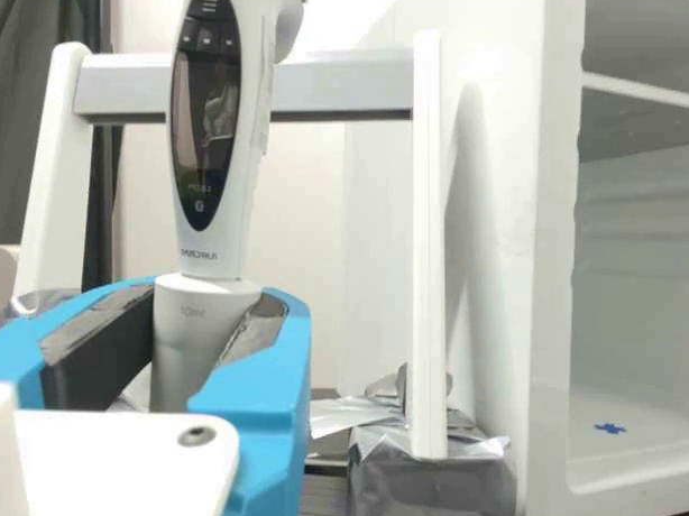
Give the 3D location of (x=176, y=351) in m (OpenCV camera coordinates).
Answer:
(-0.041, 0.023, 0.121)

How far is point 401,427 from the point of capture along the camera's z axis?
0.330m

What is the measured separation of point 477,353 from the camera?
35.5 cm

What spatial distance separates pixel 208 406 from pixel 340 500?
42.6 cm

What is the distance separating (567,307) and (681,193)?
30.7 centimetres

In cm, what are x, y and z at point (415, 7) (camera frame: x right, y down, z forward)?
(6.5, -22.7, 44.4)

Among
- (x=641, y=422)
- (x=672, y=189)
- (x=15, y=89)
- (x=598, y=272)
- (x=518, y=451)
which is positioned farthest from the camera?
(x=15, y=89)

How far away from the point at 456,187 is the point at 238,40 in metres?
0.295

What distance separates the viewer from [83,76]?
37.7cm

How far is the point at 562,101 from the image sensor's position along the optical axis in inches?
12.03

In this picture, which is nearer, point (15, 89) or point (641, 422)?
point (641, 422)

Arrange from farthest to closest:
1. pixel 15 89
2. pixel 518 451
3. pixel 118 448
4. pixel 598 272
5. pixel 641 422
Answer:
pixel 15 89 → pixel 598 272 → pixel 641 422 → pixel 518 451 → pixel 118 448

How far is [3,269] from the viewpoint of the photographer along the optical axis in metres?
0.346

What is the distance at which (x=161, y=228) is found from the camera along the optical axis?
116.6cm

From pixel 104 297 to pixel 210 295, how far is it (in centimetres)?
2.5

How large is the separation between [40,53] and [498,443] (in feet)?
3.887

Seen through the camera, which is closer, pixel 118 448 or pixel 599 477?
pixel 118 448

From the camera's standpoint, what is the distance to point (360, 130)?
59.1 cm

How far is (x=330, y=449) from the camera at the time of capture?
56.7 centimetres

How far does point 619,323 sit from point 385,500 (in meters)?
0.419

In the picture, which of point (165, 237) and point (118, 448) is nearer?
point (118, 448)

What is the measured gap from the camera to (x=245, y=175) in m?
0.117

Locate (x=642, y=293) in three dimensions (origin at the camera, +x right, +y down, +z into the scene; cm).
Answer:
(33.7, 4.0, 55.2)
